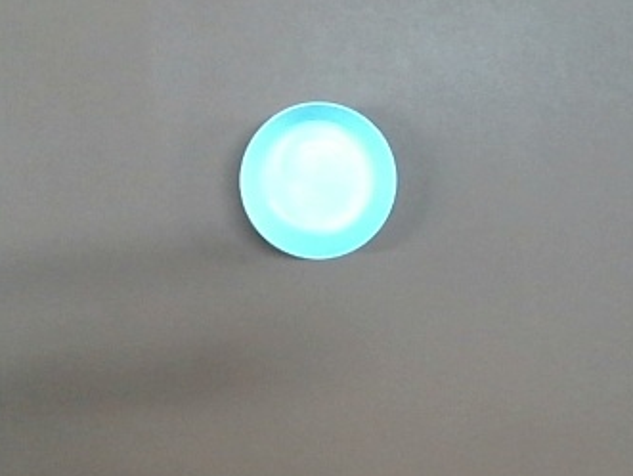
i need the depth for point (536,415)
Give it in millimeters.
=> Roughly 639 mm.
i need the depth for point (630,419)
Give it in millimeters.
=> Roughly 639 mm.
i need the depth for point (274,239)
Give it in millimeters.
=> Roughly 591 mm.
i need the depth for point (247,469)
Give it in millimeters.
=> Roughly 644 mm.
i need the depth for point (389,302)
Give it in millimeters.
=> Roughly 625 mm.
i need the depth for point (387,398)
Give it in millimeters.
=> Roughly 636 mm.
